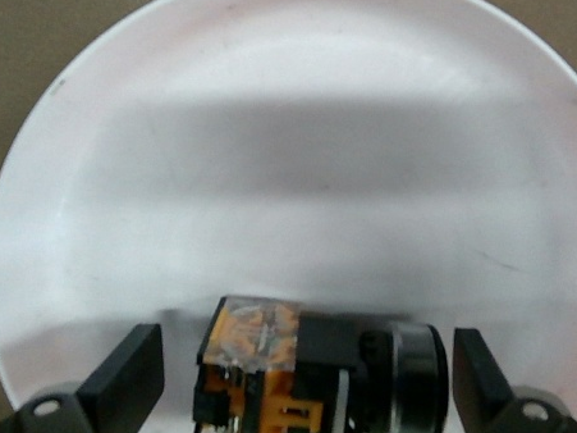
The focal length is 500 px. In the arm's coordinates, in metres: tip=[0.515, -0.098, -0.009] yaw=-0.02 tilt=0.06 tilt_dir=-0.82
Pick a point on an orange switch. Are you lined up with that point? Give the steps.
Orange switch: at (316, 375)
Where the gripper would land: (311, 340)
Offset right in the picture ≈ 0.002 m
Offset up in the picture ≈ 0.009 m (measured parallel to the ground, though from here the point appears below the landing spot)
Picture right, in the arm's axes = (cos(yaw), sin(yaw)) = (cos(-0.02), sin(-0.02)) = (1.000, -0.020)
Picture up, in the arm's axes = (-sin(yaw), cos(yaw)) = (0.020, 1.000)
Move = offset right · picture right + offset up · picture up = 0.002 · (1.000, -0.020) + 0.009 · (0.020, 1.000) = (0.002, 0.009) m
Target = tip + move = (0.515, -0.098) + (0.002, 0.009) = (0.517, -0.089) m
Length of the move = √(0.002² + 0.009²) = 0.009 m
Lined up (within 0.02 m)? 0.009 < 0.02, so yes
